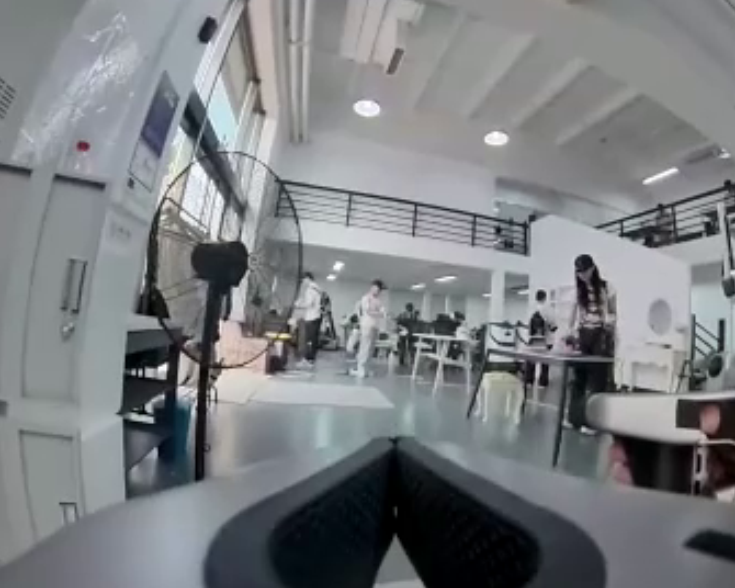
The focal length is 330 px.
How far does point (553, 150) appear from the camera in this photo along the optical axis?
6077mm

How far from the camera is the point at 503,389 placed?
3030 mm

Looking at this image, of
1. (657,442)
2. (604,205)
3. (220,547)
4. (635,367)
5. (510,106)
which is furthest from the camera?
(604,205)

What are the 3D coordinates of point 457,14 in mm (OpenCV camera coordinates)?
(1189, -3832, 3569)

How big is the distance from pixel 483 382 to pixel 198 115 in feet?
12.420

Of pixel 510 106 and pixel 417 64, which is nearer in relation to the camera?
pixel 417 64

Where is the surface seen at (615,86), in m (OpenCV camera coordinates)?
(3.943, -3.313, 3.919)

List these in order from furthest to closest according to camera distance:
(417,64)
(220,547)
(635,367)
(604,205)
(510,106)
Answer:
(604,205)
(510,106)
(417,64)
(635,367)
(220,547)

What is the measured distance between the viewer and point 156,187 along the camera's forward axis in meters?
1.839

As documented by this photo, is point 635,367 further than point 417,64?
No

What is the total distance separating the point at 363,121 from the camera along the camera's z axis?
6118 millimetres

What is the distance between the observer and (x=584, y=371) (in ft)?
6.587

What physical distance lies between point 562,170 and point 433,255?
346.5 cm

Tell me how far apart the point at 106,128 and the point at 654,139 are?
7677mm

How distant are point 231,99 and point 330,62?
2011 mm

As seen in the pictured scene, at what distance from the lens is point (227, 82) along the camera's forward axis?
11.515ft

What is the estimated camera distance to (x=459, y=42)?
406.2 centimetres

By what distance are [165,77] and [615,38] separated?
253.4cm

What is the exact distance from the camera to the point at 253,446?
2.094 m

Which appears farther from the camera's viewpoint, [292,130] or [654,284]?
[292,130]

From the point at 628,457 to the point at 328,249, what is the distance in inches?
234.45

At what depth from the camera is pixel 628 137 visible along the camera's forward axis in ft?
16.093

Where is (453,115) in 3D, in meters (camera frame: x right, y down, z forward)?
(1.667, -3.539, 5.881)
